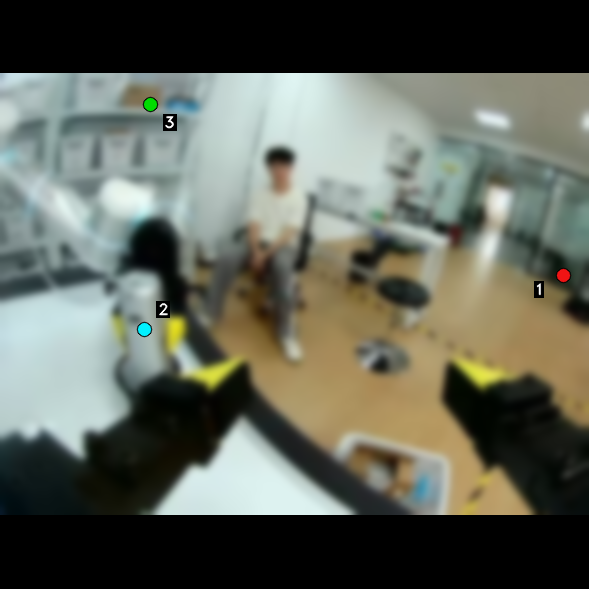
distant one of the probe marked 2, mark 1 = mark 1
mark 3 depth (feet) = 4.4
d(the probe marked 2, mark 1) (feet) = 21.4
